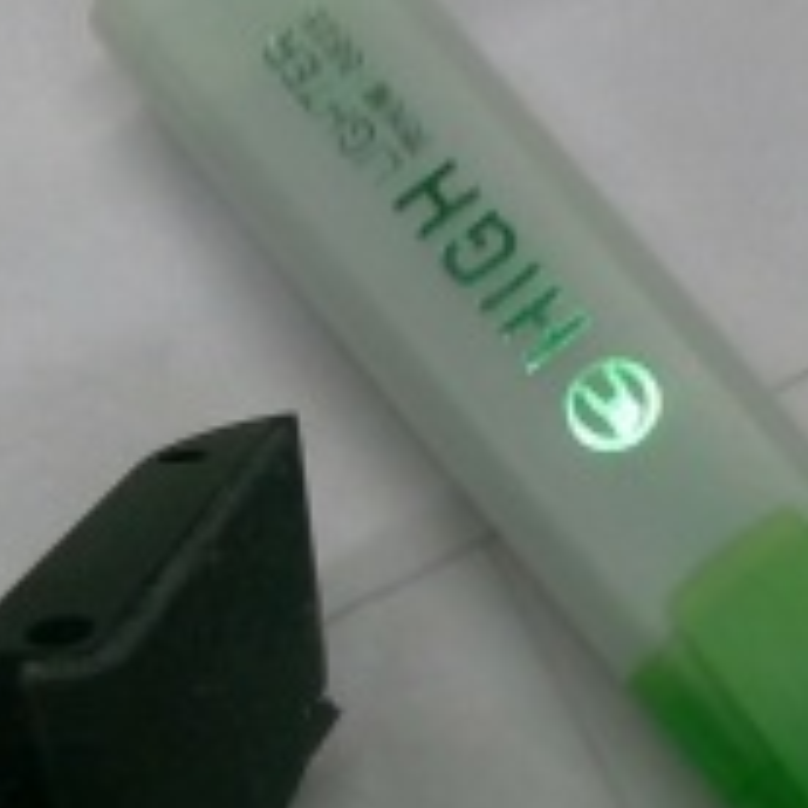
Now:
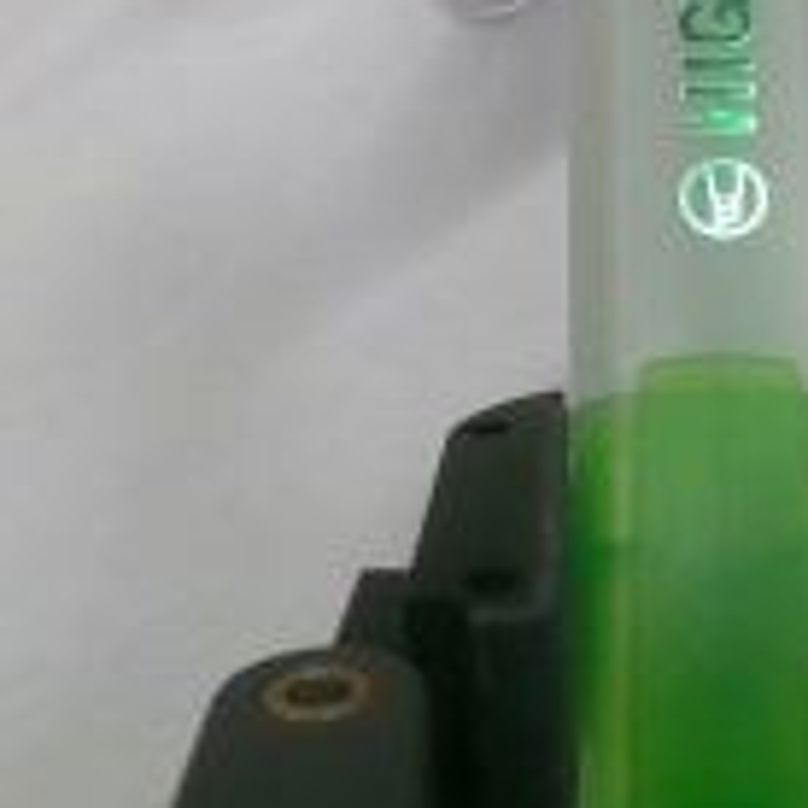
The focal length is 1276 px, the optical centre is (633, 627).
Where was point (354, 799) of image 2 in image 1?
on the gripper
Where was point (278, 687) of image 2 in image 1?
on the gripper
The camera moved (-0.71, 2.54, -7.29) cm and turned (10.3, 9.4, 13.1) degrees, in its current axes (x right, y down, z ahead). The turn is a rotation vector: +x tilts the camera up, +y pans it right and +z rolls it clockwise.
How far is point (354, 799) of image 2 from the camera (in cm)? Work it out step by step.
Match in image 1: it moves with the camera, so can't triangulate
Depth: about 6.8 cm
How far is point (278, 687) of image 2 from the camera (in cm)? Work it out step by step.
Match in image 1: it moves with the camera, so can't triangulate
Depth: about 7.8 cm
